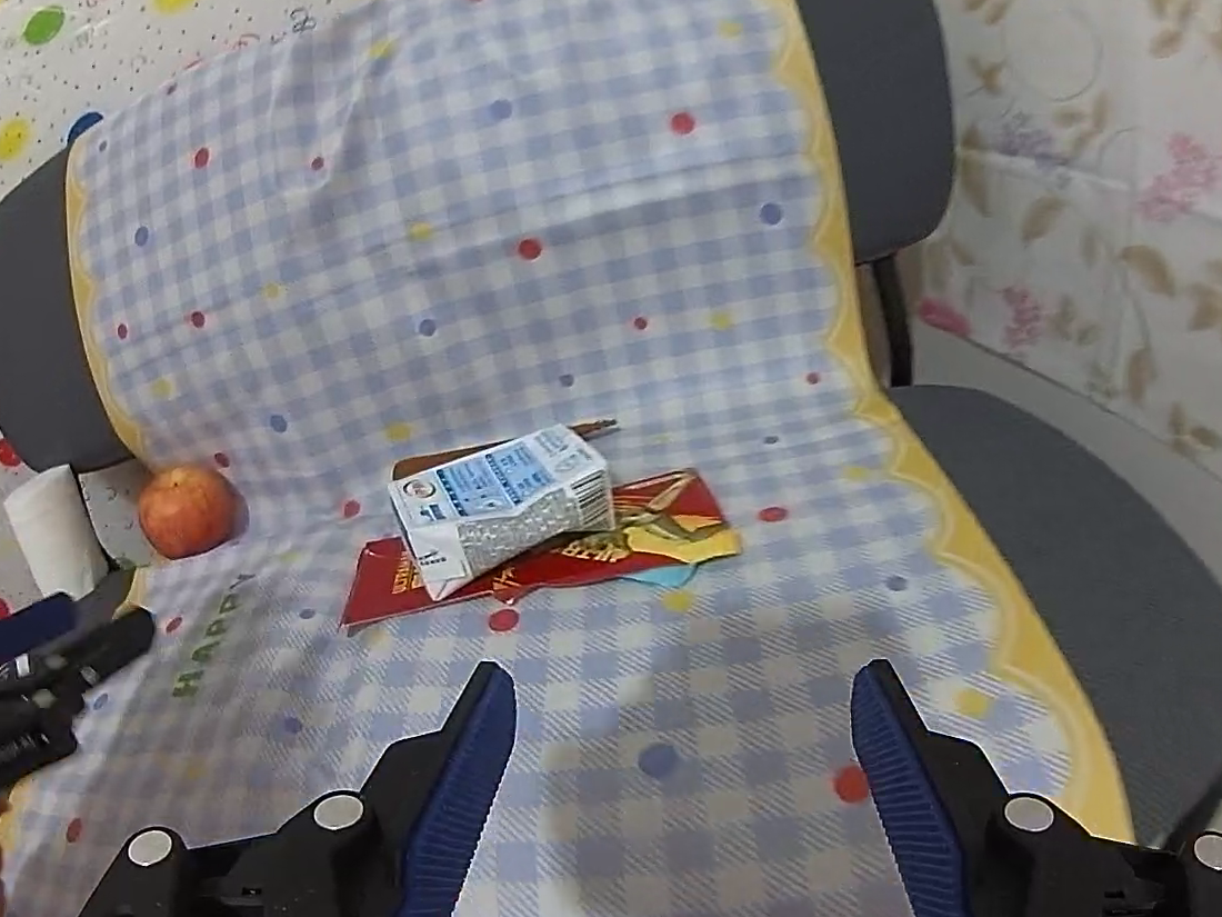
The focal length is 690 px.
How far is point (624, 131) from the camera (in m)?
0.389
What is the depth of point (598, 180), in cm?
40.0
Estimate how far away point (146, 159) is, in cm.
33.4
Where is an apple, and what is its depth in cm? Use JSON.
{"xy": [187, 510], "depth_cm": 41.3}
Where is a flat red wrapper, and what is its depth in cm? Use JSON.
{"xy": [562, 566], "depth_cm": 32.9}
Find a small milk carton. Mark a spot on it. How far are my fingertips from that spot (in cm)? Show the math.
Where the fingertips would meet: at (686, 693), depth ~ 12.9 cm
Small milk carton: at (507, 505), depth ~ 32.6 cm
Forward = object depth - fingertip depth = 32.6 - 12.9 = 19.7 cm
Right of the fingertips ~ -8.5 cm
Down from the fingertips ~ -3.6 cm
Straight-line distance = sqrt(forward**2 + right**2 + down**2) = sqrt(19.7**2 + (-8.5)**2 + (-3.6)**2) = 21.8 cm
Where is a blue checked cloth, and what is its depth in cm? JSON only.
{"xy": [473, 227], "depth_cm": 40.1}
